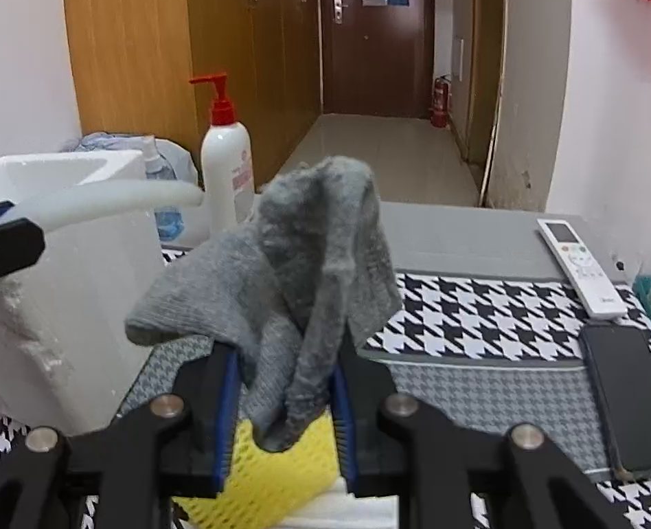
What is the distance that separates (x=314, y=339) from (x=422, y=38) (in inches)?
152.33

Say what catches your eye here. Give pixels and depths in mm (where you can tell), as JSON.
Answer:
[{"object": "worktop", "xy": [487, 371], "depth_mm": 323}, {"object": "grey sock", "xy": [288, 286], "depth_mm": 103}, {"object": "yellow foam net", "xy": [274, 485]}, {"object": "white cloth", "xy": [350, 505]}]

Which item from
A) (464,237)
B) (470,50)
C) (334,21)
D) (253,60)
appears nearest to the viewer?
(464,237)

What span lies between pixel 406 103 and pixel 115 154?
3750 mm

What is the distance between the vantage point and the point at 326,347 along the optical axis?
0.094m

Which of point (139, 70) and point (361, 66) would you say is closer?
point (139, 70)

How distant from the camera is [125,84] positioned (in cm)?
138.8

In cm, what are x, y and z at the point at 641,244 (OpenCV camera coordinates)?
(121.6, -3.4, 127.8)

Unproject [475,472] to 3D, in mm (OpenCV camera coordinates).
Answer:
(29, 40, 71)

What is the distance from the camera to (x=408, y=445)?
7.5cm

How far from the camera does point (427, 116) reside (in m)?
3.677

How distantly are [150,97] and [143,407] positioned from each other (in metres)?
1.611

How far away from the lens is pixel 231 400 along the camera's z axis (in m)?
0.088

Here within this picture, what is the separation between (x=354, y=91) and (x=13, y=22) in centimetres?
309.8

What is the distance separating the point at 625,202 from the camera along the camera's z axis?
1207mm

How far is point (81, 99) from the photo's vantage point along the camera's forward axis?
1.450 m

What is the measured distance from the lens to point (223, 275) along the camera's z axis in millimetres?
109

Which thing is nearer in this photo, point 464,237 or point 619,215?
point 464,237
